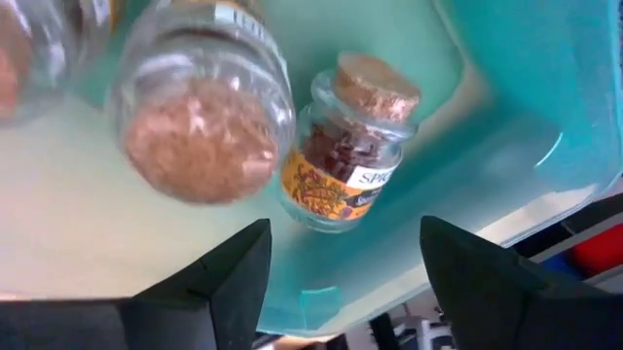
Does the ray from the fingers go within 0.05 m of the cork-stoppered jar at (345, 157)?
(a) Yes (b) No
(a)
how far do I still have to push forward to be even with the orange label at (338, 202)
0.5 cm
